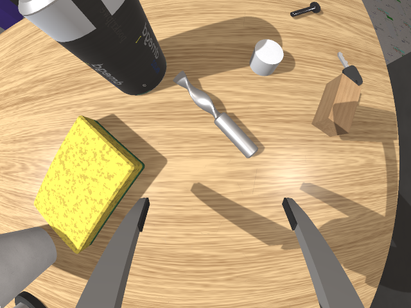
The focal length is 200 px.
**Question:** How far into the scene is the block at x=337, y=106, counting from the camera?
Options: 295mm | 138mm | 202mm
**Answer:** 138mm

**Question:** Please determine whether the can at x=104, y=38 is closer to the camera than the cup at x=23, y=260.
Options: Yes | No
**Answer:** Yes

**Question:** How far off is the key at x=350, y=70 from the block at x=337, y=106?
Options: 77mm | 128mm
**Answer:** 77mm

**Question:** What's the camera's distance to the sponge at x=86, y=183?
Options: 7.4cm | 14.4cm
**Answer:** 14.4cm

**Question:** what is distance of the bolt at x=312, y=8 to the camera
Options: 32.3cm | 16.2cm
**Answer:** 16.2cm

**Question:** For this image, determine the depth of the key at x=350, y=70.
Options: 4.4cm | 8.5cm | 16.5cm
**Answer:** 16.5cm

